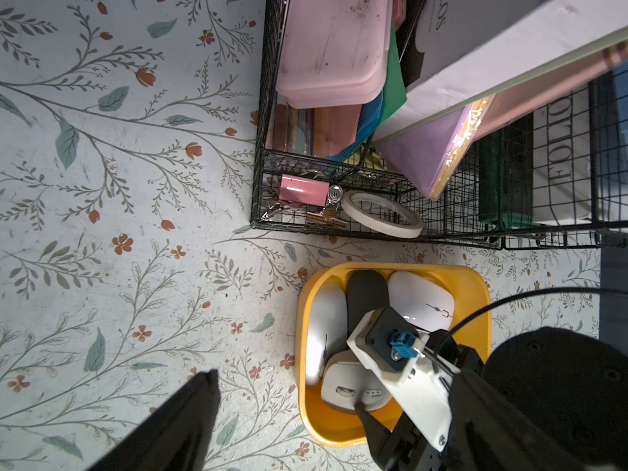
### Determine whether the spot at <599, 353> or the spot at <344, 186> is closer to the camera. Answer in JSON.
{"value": "spot at <599, 353>"}

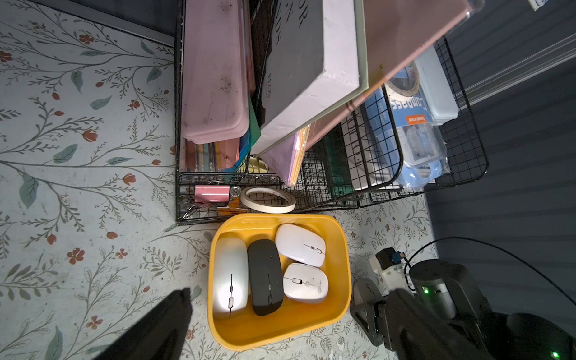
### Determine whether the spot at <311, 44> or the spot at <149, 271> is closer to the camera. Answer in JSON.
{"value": "spot at <311, 44>"}

